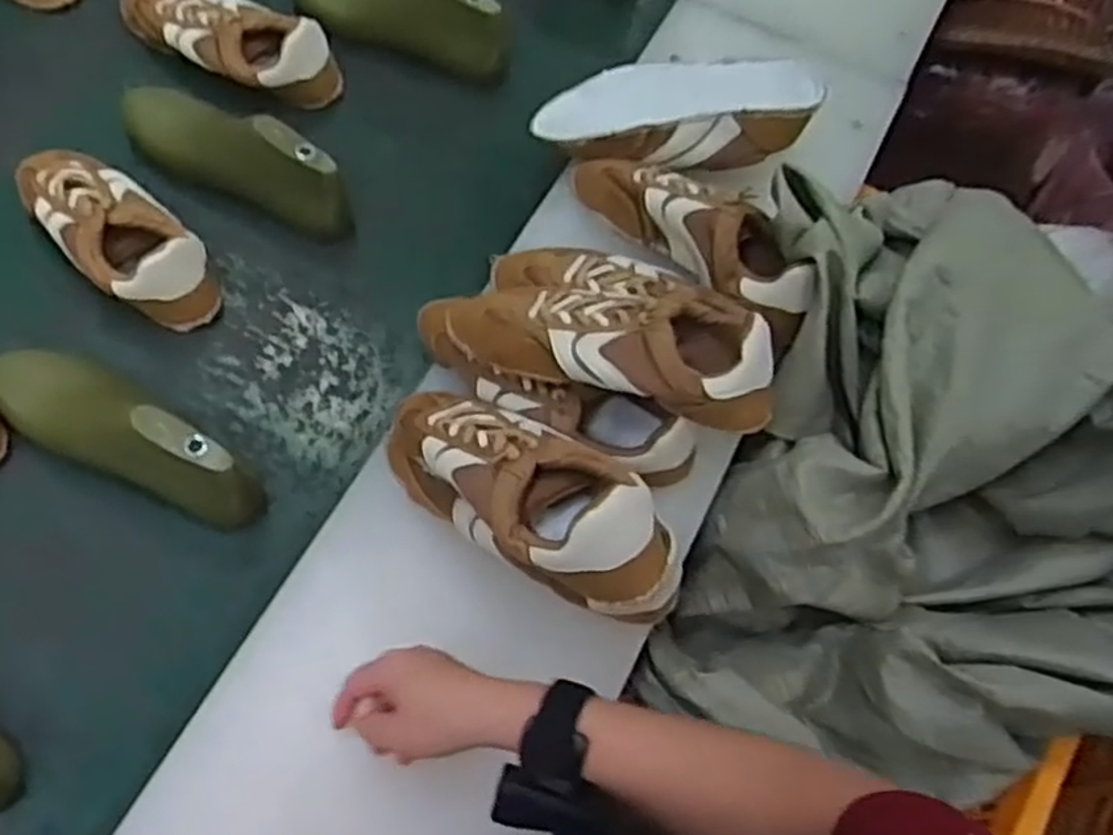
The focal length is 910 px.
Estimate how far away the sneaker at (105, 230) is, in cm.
78.4
